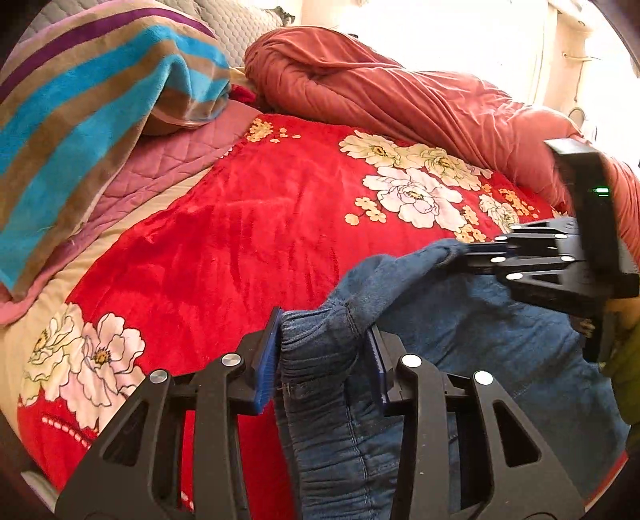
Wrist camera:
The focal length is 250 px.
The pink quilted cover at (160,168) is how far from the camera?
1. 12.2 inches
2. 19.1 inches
1.
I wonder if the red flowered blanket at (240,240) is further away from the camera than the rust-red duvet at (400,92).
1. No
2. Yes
1.
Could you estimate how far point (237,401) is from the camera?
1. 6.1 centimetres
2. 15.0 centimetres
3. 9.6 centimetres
1.
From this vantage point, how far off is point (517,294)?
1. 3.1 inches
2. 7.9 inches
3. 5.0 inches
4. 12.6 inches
3.
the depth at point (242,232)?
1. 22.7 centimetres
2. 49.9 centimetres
1.
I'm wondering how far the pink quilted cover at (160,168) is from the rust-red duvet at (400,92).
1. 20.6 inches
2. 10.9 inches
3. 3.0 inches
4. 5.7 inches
1.
